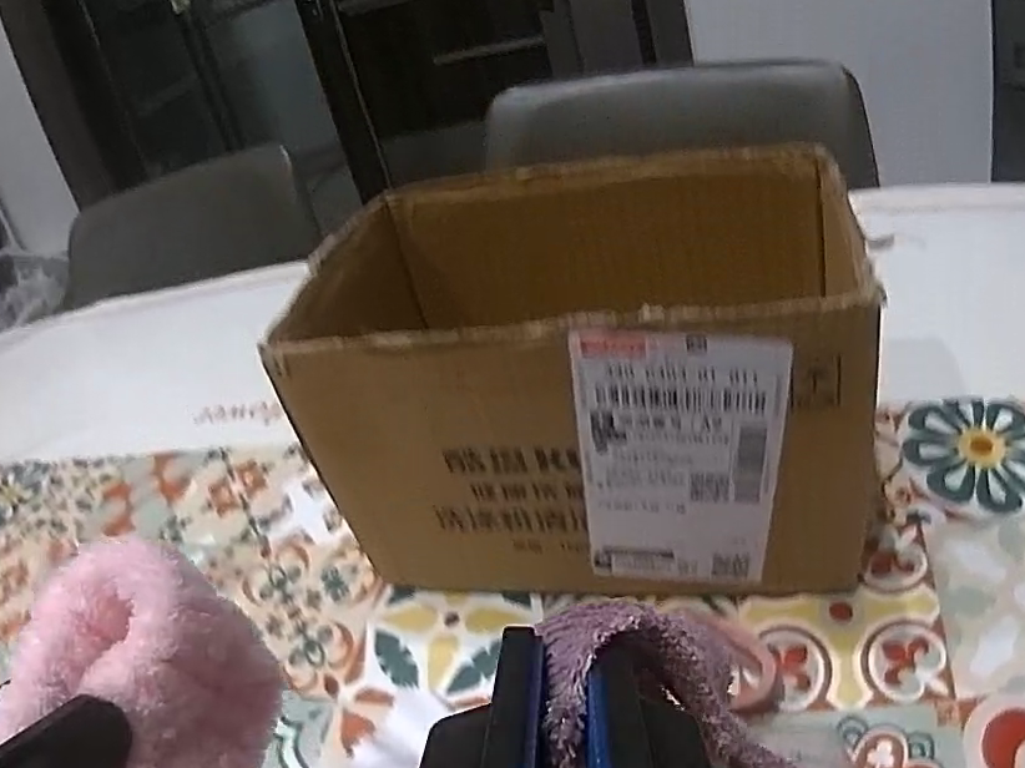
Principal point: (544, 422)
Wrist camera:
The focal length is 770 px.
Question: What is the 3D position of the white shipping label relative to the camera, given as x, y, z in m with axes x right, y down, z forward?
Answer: 0.040, -0.010, 0.263

